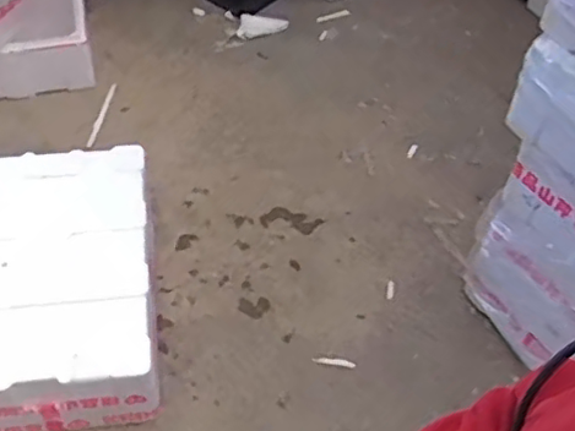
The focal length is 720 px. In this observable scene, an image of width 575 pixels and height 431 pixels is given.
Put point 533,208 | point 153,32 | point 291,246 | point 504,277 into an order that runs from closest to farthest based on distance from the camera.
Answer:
point 533,208 < point 504,277 < point 291,246 < point 153,32

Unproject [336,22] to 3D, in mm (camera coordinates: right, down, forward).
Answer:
(160, -632, 2344)

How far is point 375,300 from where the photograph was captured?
5.480 feet

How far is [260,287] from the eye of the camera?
66.79 inches

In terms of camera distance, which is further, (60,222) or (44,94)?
(44,94)

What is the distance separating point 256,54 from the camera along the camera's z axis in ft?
7.18

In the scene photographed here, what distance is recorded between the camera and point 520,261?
1451 millimetres

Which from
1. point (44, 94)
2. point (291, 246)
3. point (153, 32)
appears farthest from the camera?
point (153, 32)

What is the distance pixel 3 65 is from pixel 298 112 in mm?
881

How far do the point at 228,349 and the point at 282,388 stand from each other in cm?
15.0

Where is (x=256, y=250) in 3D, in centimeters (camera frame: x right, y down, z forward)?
(-7.6, 8.6, 176.5)

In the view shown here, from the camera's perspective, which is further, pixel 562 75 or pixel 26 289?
pixel 26 289

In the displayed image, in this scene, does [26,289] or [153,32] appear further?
[153,32]

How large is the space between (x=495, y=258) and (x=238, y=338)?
0.58 meters

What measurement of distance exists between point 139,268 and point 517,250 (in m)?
0.76

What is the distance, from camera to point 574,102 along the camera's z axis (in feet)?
3.59

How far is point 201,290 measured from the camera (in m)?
1.68

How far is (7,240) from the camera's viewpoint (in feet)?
4.89

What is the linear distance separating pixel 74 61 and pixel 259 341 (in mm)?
1049

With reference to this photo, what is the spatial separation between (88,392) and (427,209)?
3.213ft

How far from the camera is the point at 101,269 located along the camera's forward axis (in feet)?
4.81

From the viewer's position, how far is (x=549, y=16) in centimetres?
113.2

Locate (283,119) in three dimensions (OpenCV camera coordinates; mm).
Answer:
(-12, -294, 2189)
